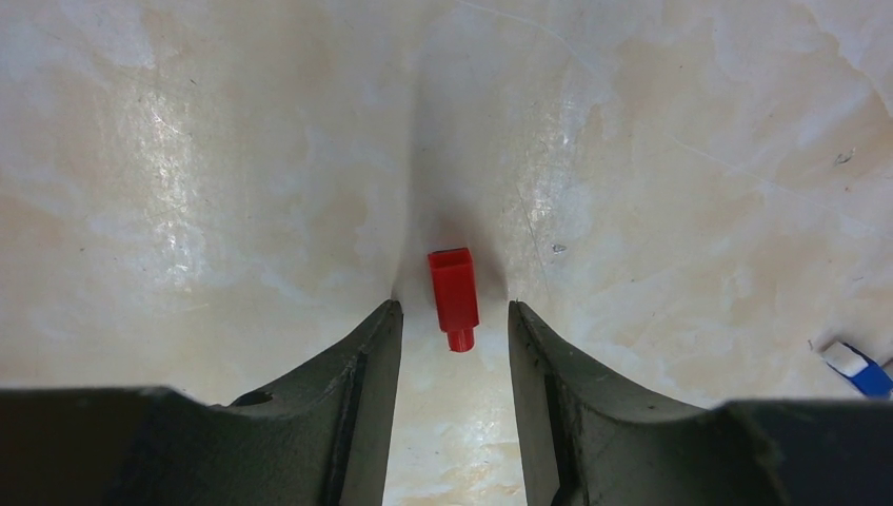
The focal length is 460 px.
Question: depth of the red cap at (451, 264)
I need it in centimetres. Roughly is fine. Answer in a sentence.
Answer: The red cap at (451, 264) lies at roughly 14 cm from the camera.

